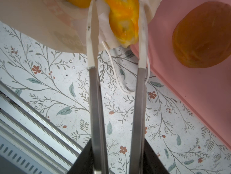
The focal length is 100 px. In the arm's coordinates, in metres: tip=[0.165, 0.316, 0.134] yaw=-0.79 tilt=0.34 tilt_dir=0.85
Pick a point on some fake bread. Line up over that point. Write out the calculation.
Fake bread: pixel (123, 23)
Going straight down, the gripper lands at: (118, 103)
Error right in the picture ≈ 0.008 m
Error up in the picture ≈ 0.122 m
Picture right, in the arm's axes = (cos(yaw), sin(yaw)) = (cos(-0.79), sin(-0.79)) = (0.704, -0.710)
Picture up, in the arm's axes = (-sin(yaw), cos(yaw)) = (0.710, 0.704)
Move = error right × picture right + error up × picture up = 0.008 × (0.704, -0.710) + 0.122 × (0.710, 0.704) = (0.092, 0.080) m
New position = tip + move = (0.165, 0.316) + (0.092, 0.080) = (0.257, 0.396) m
Distance to move = √(0.092² + 0.080²) = 0.122 m
Lined up before moving (within 0.02 m)? 0.122 ≥ 0.02, so no
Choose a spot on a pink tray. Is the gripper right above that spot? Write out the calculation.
Pink tray: pixel (194, 91)
Going straight down, the gripper lands at: (118, 103)
Error right in the picture ≈ 0.153 m
Error up in the picture ≈ 0.024 m
Picture right, in the arm's axes = (cos(yaw), sin(yaw)) = (cos(-0.79), sin(-0.79)) = (0.704, -0.710)
Picture up, in the arm's axes = (-sin(yaw), cos(yaw)) = (0.710, 0.704)
Move = error right × picture right + error up × picture up = 0.153 × (0.704, -0.710) + 0.024 × (0.710, 0.704) = (0.125, -0.092) m
New position = tip + move = (0.165, 0.316) + (0.125, -0.092) = (0.290, 0.224) m
Distance to move = √(0.125² + (-0.092)²) = 0.155 m
Lined up (within 0.02 m)? 0.155 ≥ 0.02, so no
